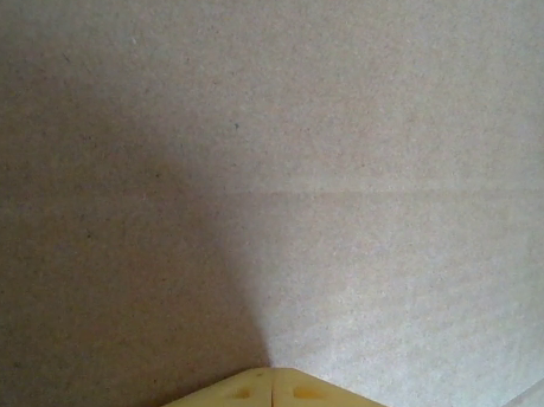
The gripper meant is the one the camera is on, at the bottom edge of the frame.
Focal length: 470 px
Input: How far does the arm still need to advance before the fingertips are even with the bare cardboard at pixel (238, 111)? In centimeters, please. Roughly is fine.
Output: 1
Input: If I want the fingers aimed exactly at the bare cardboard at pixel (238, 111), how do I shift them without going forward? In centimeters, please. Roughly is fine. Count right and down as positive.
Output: (-1, -5)
